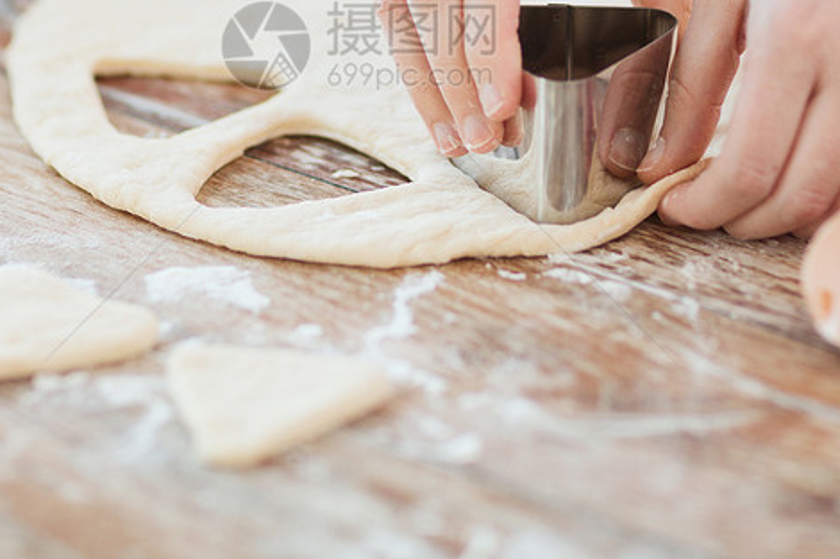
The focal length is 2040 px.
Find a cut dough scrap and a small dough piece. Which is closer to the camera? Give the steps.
Cut dough scrap: pixel (367, 116), depth ≈ 70.3 cm
Small dough piece: pixel (33, 329), depth ≈ 59.7 cm
Depths: 59.7 < 70.3
Closer to the camera: small dough piece
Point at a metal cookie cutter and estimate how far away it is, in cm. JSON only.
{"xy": [579, 109], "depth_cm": 61.9}
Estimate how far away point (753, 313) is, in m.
0.606
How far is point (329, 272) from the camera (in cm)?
62.9
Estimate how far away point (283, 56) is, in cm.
74.5
